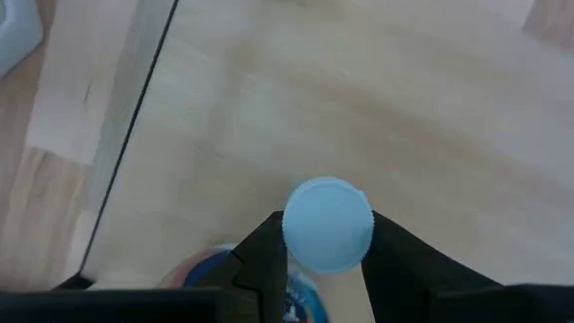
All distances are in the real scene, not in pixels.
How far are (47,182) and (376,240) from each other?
0.716 ft

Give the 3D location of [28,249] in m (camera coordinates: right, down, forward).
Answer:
(-0.176, 0.059, 0.216)

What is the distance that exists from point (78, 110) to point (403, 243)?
0.209 meters

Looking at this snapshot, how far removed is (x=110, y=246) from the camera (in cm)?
21.3

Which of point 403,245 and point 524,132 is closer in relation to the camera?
point 403,245

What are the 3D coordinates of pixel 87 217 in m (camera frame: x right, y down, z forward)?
(-0.132, 0.037, 0.212)

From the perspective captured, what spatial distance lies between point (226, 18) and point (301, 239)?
0.502 ft

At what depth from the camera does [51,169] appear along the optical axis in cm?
20.8

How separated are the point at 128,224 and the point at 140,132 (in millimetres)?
62

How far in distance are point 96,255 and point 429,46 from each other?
25.2 cm

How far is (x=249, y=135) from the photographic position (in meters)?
0.200

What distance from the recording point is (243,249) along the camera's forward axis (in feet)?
0.250

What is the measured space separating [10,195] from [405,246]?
25.0 centimetres

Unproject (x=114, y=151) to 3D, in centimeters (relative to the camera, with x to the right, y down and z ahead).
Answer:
(-11.0, -0.7, 20.5)

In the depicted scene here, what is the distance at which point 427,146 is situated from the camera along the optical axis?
19.7 cm

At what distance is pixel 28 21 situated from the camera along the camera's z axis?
18.4 cm

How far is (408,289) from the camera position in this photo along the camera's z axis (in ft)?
0.230

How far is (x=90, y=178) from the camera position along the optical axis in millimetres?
208

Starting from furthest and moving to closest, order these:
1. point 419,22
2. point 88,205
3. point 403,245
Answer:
point 88,205 → point 419,22 → point 403,245

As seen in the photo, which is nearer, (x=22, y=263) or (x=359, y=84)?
(x=359, y=84)

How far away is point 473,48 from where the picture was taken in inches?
7.49

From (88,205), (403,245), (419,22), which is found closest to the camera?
(403,245)

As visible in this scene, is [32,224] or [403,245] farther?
[32,224]
